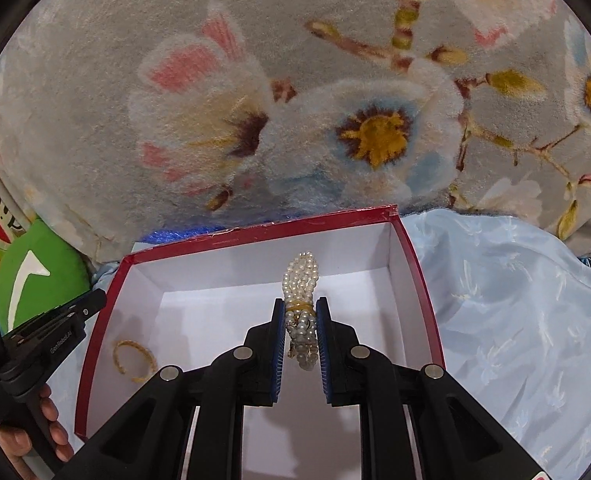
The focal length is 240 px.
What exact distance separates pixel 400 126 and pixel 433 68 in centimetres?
6.5

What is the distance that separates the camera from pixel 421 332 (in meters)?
0.14

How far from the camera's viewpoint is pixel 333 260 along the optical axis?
0.24m

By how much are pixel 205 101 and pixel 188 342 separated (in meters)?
0.26

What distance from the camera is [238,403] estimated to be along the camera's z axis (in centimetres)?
5.9

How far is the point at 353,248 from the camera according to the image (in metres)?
0.23

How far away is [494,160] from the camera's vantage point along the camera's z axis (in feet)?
0.62

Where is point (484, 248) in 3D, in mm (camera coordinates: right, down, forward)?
(229, 8, 228)

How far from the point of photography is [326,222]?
20.7cm

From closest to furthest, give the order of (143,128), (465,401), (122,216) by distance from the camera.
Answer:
(465,401)
(143,128)
(122,216)

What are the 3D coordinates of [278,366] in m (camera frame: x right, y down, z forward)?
(-0.006, 0.045, 0.077)

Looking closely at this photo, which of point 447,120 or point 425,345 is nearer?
point 425,345

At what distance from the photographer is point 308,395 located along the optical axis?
0.614 feet

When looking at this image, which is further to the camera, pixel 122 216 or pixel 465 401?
pixel 122 216

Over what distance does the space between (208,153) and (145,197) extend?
0.13m

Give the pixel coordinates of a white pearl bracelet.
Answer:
[301,281]

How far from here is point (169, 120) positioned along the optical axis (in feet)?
0.62

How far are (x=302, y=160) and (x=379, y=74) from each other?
11.6 centimetres
